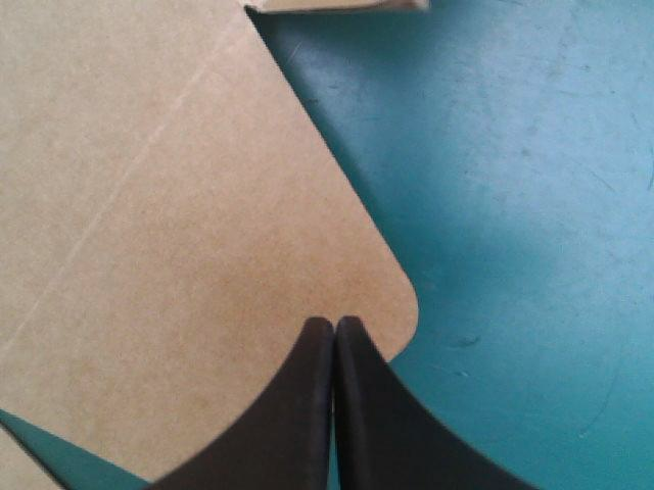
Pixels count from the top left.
Depth to pixel column 561, row 323, please.
A: 289 millimeters B: 157 millimeters
B
In this picture, how far from the camera is pixel column 37, row 437?
A: 379 millimeters B: 97 millimeters C: 192 millimeters
C
distance camera pixel column 610, row 425
A: 91 millimeters B: 160 millimeters C: 52 millimeters D: 283 millimeters
B
Could you work out the distance between pixel column 610, row 425 and pixel column 330, row 402?
A: 115 millimeters B: 79 millimeters
A
Tell me the distance from the viewpoint to pixel column 494, row 363.
A: 162 millimeters B: 74 millimeters C: 783 millimeters D: 356 millimeters
A
Which is closer to the camera if you compare pixel column 330, row 402 and pixel column 47, row 176?
A: pixel column 330, row 402 B: pixel column 47, row 176
A
Along the viewing direction, how far away is pixel column 26, row 329?
A: 339 millimeters B: 52 millimeters C: 181 millimeters D: 97 millimeters
C
